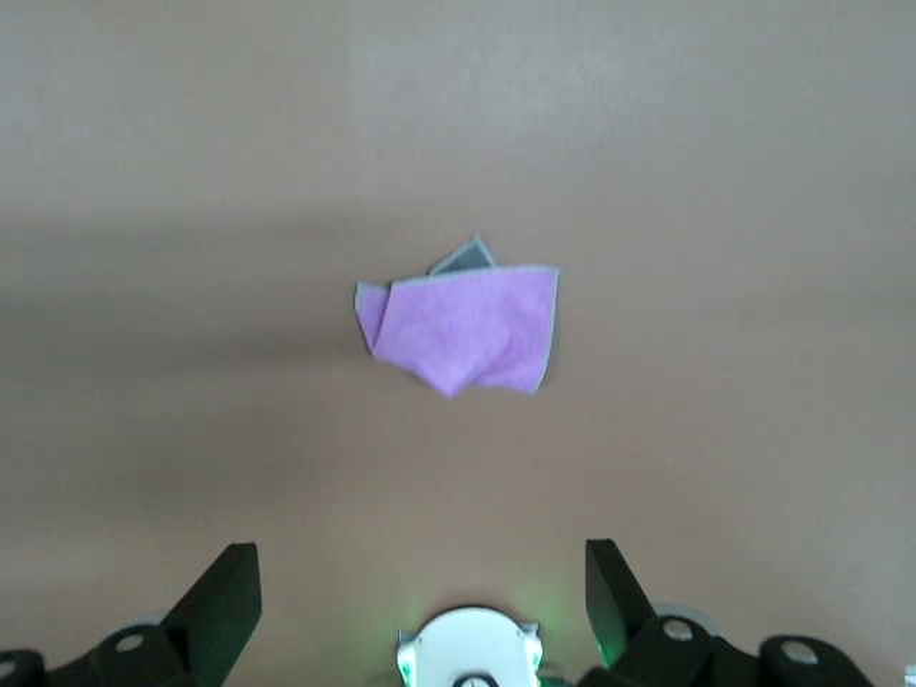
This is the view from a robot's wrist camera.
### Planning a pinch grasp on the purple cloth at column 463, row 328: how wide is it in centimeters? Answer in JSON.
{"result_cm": 11.3}

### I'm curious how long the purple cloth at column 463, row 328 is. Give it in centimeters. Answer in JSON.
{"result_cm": 18.9}

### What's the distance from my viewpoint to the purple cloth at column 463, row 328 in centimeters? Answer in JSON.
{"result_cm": 54.7}

